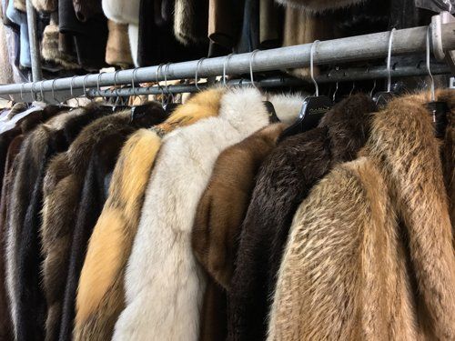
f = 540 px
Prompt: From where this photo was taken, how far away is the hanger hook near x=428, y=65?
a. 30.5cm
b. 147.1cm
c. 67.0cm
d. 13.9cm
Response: c

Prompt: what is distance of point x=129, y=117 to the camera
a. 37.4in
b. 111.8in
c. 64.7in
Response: a

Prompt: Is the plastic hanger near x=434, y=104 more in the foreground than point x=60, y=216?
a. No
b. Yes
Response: b

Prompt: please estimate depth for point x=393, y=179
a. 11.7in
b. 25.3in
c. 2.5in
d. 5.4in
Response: b

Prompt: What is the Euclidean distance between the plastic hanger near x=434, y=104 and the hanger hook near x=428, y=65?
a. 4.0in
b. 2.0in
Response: b

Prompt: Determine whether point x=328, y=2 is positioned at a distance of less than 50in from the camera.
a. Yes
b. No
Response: a

